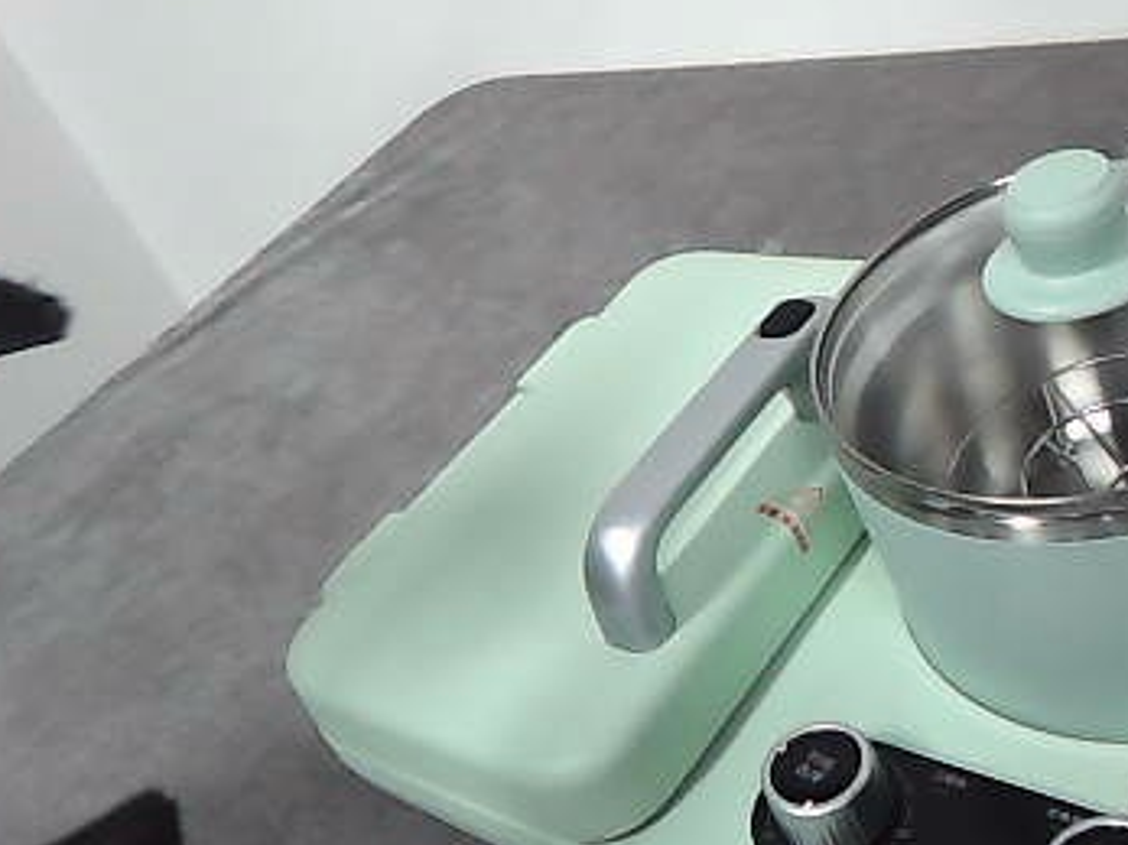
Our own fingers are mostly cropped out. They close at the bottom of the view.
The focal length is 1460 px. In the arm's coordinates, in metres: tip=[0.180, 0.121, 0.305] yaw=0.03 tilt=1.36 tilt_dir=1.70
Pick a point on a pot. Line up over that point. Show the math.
Pot: at (1119, 398)
Going straight down, the gripper lands: below the image
Offset right in the image ~ 0.071 m
Offset up in the image ~ 0.250 m
Image right, in the arm's axes = (cos(yaw), sin(yaw)) = (cos(0.03), sin(0.03)) = (1.000, 0.030)
Image up, in the arm's axes = (-sin(yaw), cos(yaw)) = (-0.030, 1.000)
Move = offset right * image right + offset up * image up = 0.071 * (1.000, 0.030) + 0.250 * (-0.030, 1.000) = (0.064, 0.252) m
New position = tip + move = (0.180, 0.121) + (0.064, 0.252) = (0.244, 0.373) m
Length of the move = sqrt(0.064**2 + 0.252**2) = 0.260 m
Lined up before moving (within 0.02 m)? 0.260 >= 0.02, so no
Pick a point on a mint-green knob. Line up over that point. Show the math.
Mint-green knob: at (1074, 258)
Going straight down, the gripper lands: below the image
Offset right in the image ~ 0.070 m
Offset up in the image ~ 0.257 m
Image right, in the arm's axes = (cos(yaw), sin(yaw)) = (cos(0.03), sin(0.03)) = (1.000, 0.030)
Image up, in the arm's axes = (-sin(yaw), cos(yaw)) = (-0.030, 1.000)
Move = offset right * image right + offset up * image up = 0.070 * (1.000, 0.030) + 0.257 * (-0.030, 1.000) = (0.062, 0.259) m
New position = tip + move = (0.180, 0.121) + (0.062, 0.259) = (0.242, 0.380) m
Length of the move = sqrt(0.062**2 + 0.259**2) = 0.266 m
Lined up before moving (within 0.02 m)? 0.266 >= 0.02, so no
